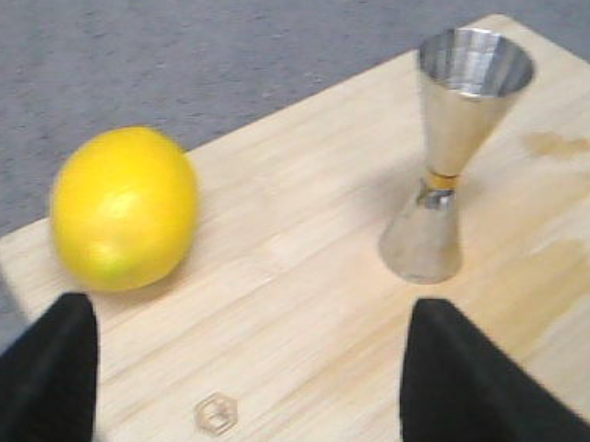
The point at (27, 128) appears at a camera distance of 46 cm.
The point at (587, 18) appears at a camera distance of 59 cm.
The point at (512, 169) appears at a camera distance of 44 cm.
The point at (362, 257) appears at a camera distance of 39 cm.
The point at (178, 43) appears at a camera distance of 53 cm.
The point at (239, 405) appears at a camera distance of 33 cm.
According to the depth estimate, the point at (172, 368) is 33 cm from the camera.
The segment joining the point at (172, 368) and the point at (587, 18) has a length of 43 cm.
